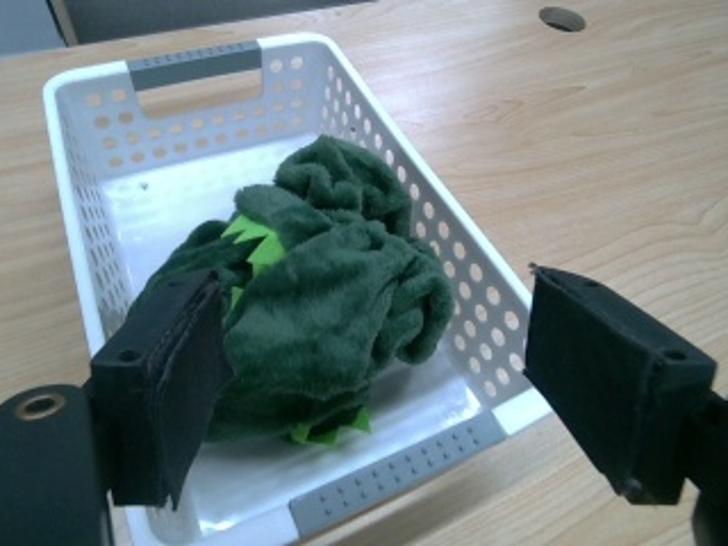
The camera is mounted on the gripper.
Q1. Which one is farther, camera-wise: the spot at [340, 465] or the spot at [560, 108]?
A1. the spot at [560, 108]

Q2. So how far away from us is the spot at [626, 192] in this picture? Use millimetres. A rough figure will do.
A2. 382 millimeters

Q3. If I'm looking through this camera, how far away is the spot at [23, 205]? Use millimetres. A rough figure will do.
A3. 296 millimeters

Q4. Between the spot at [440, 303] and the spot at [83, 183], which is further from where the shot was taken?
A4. the spot at [83, 183]

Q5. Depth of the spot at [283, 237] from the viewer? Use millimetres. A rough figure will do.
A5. 212 millimeters

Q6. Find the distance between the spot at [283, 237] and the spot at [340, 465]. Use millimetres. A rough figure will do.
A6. 112 millimeters

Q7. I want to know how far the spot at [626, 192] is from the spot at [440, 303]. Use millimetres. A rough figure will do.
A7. 243 millimeters

